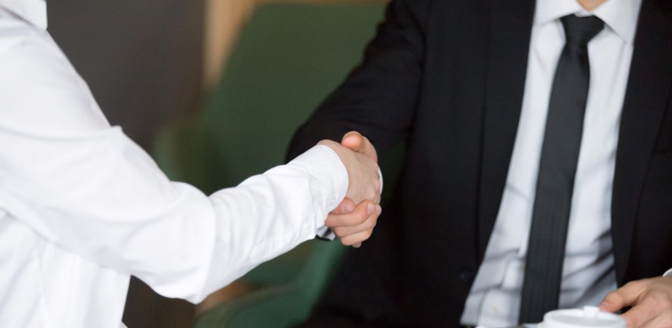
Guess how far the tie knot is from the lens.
About 5.0 feet.
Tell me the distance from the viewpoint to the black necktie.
4.9 feet or so.
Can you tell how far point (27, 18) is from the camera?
Estimated at 3.4 feet.
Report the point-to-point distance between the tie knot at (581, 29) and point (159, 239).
Looks like 2.2 feet.
